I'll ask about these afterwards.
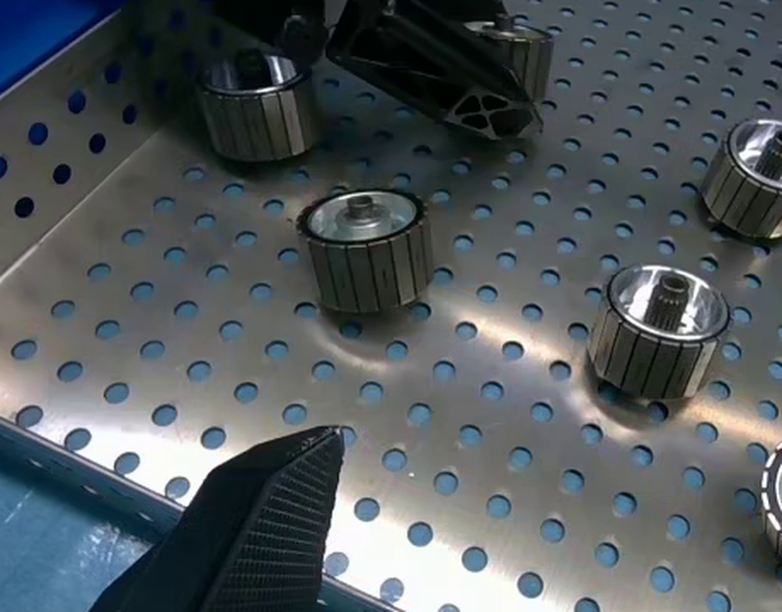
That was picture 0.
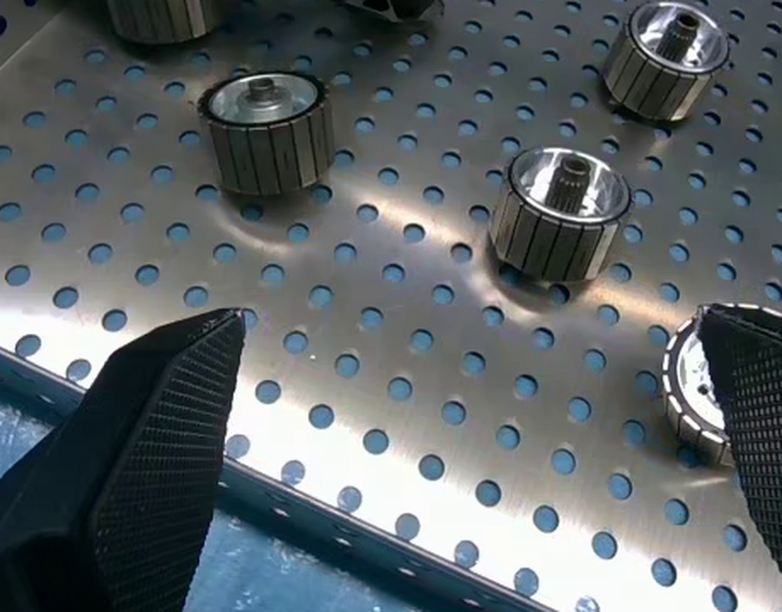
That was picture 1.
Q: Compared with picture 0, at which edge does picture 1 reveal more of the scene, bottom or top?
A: bottom
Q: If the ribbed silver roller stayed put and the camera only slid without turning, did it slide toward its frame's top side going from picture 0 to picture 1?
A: no
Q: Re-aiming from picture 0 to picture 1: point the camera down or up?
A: down
